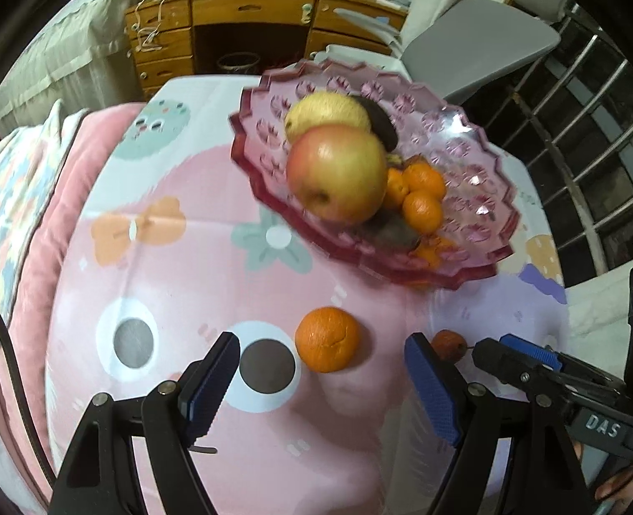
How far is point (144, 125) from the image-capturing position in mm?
243

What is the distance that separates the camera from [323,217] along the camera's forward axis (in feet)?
0.537

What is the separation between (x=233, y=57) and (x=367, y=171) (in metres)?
1.499

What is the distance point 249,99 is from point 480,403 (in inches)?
9.75

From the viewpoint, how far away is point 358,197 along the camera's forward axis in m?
0.139

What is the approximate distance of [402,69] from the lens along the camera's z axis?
61.8cm

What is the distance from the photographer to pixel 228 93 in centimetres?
28.3

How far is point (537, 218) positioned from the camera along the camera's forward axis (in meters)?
0.310

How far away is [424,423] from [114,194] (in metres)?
0.370

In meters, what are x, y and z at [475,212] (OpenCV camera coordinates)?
(0.157, -0.047, 0.218)

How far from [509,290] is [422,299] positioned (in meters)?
0.136

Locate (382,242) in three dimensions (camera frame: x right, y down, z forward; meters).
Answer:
(0.045, -0.010, 0.175)

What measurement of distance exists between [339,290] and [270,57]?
4.859 ft

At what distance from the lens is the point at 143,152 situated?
0.745 ft

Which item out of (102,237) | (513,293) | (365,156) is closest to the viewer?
(365,156)

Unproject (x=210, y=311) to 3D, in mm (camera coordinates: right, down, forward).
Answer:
(-81, 41, 181)

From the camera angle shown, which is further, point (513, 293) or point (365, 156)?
point (513, 293)

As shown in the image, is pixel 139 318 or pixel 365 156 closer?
pixel 365 156

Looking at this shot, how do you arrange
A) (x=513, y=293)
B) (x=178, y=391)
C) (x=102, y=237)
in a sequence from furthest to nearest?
(x=513, y=293), (x=102, y=237), (x=178, y=391)

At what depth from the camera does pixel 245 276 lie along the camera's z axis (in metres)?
0.196

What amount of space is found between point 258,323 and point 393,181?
160mm

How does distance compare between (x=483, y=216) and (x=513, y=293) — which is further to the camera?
(x=513, y=293)

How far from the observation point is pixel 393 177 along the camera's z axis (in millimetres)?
209
